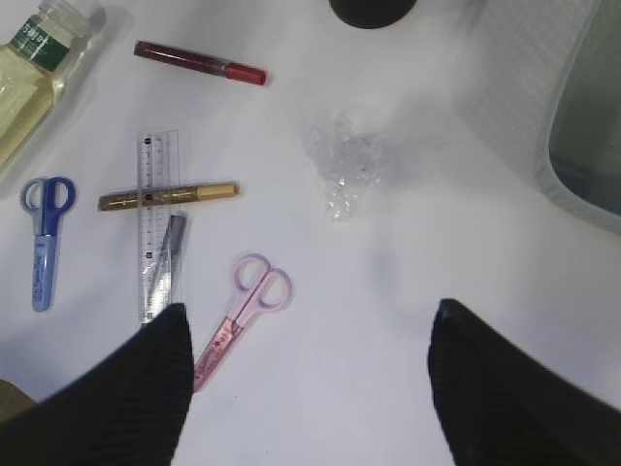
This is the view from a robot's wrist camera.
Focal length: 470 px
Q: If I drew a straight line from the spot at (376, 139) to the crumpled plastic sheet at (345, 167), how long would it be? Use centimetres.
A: 3.4 cm.
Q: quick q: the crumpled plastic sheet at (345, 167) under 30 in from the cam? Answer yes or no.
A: Yes.
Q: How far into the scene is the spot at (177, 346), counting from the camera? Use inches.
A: 4.2 in.
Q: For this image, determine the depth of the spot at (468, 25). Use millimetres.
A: 381 mm.
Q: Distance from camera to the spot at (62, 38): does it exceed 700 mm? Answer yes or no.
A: No.
